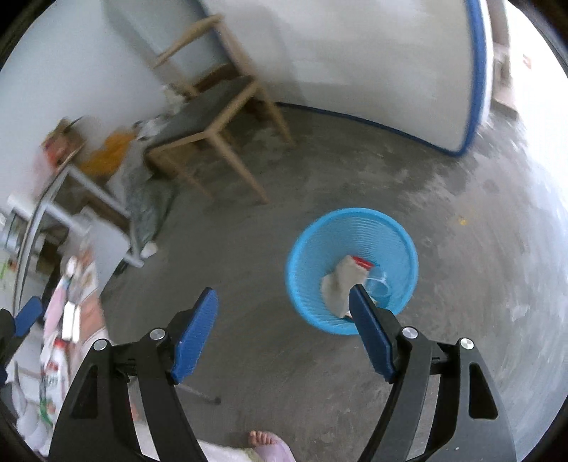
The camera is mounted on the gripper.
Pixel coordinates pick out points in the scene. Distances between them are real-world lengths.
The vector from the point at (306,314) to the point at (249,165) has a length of 85.1 cm.
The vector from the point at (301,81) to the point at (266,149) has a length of 41.6 cm.
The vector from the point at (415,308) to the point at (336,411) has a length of 33.6 cm.
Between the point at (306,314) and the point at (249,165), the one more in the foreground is the point at (306,314).
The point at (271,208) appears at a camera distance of 83.7 cm.
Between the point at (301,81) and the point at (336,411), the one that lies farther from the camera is the point at (301,81).
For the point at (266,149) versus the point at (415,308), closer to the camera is the point at (415,308).
